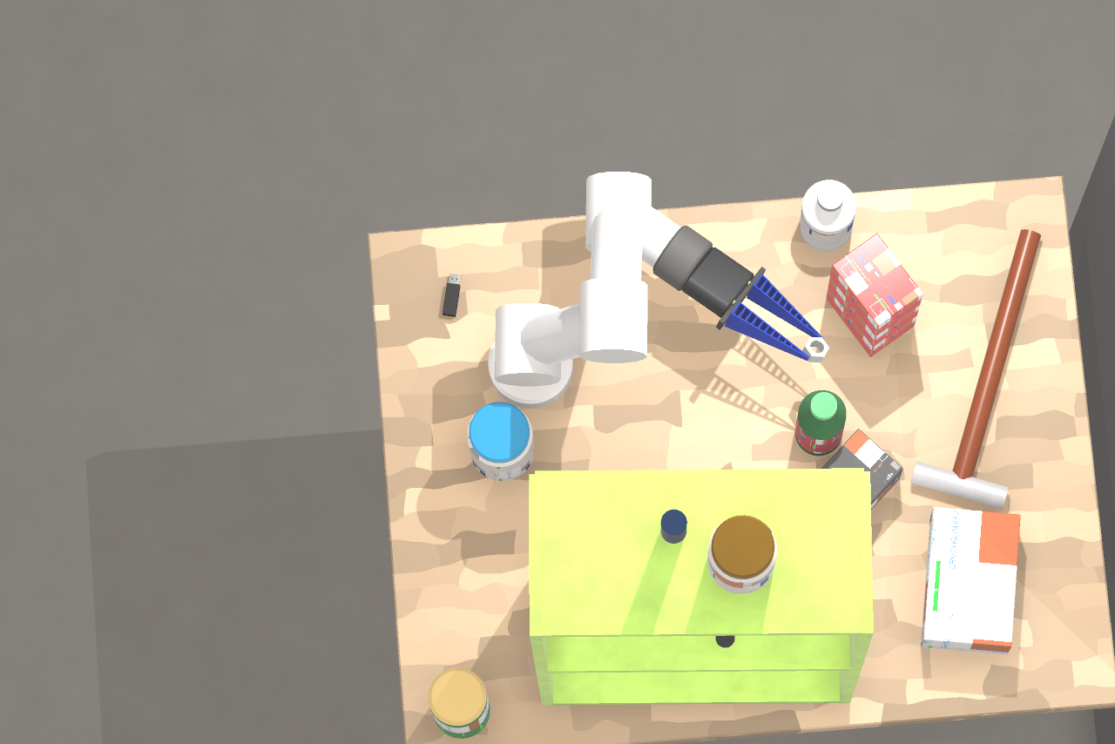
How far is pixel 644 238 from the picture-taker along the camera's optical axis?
5.000m

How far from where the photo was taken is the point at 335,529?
5.715 meters

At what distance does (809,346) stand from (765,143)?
86.5cm

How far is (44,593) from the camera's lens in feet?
18.718

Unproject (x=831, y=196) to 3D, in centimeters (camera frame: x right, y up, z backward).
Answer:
(31.4, 20.1, -500.4)

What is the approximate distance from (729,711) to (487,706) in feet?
0.944

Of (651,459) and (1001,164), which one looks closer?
(651,459)

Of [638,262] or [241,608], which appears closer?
[638,262]

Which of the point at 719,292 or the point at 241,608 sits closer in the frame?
the point at 719,292

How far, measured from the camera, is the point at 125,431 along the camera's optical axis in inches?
226.31

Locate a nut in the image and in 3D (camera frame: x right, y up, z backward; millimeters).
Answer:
[818, 344], at (299, 31, -5005)

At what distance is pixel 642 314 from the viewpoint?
4.845 metres

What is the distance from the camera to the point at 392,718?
18.574ft

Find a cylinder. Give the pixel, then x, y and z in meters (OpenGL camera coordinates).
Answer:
(673, 526), at (0.119, -0.159, -4.476)

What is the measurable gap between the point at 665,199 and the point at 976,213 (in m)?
0.745

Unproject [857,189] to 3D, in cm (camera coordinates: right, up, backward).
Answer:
(39.9, 24.3, -579.6)

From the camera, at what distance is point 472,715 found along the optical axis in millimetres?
4909

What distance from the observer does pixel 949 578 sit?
196.58 inches

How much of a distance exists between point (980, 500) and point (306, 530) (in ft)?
3.465
